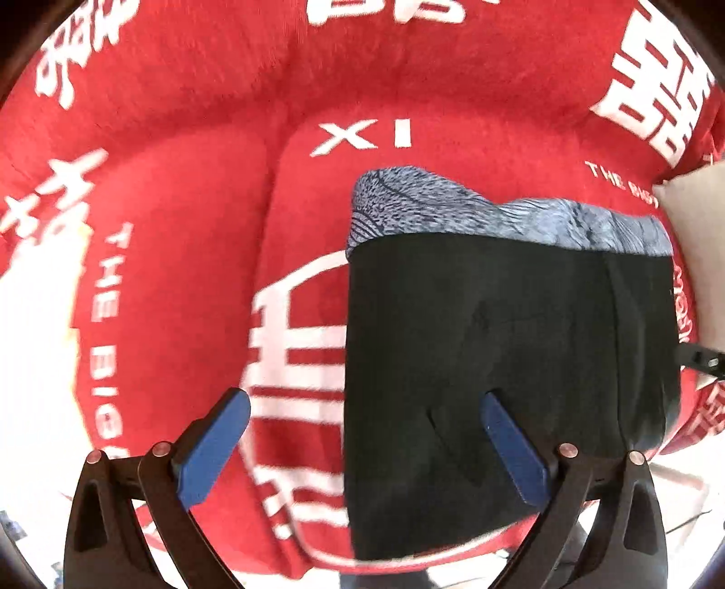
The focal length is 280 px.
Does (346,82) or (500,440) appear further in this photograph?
(346,82)

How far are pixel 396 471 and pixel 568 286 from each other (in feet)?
0.461

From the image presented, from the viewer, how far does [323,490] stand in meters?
0.186

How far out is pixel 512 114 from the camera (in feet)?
0.798

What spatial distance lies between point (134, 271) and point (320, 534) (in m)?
0.300

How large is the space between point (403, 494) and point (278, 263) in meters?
0.200

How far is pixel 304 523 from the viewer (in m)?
0.186

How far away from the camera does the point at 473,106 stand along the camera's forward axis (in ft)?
0.787

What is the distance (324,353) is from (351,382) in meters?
0.092

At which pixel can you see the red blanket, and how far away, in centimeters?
(204, 204), 22.9 centimeters

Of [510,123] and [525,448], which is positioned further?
[510,123]

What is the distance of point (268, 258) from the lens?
236mm

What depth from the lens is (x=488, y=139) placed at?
0.245 metres

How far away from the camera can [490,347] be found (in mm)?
125

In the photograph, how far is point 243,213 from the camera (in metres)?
0.239

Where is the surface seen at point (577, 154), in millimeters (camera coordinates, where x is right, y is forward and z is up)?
(288, 252, 209)

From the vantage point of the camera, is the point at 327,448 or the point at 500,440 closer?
the point at 500,440

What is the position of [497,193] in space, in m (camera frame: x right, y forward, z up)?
(0.127, 0.230, 0.111)
